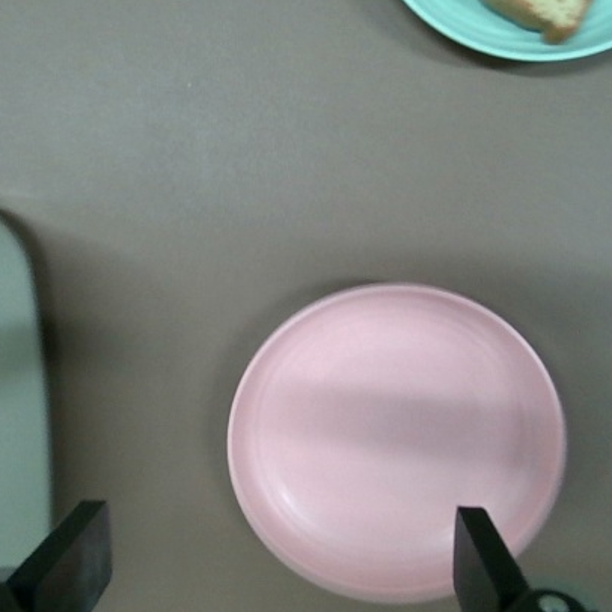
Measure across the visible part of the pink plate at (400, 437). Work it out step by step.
True size: about 20.3 cm
Edges: (251, 528), (538, 354)
Apparent size = sqrt((538 - 251)^2 + (528 - 354)^2) = 336 px
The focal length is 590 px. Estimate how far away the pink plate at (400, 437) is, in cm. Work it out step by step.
Distance = focal length * true size / apparent size = 590 * 20.3 / 336 = 35.6 cm
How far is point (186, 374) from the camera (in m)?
0.366
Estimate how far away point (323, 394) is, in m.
0.364
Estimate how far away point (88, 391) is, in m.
0.371
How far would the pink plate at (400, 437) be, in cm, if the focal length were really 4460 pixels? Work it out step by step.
Distance = focal length * true size / apparent size = 4460 * 20.3 / 336 = 269.5 cm
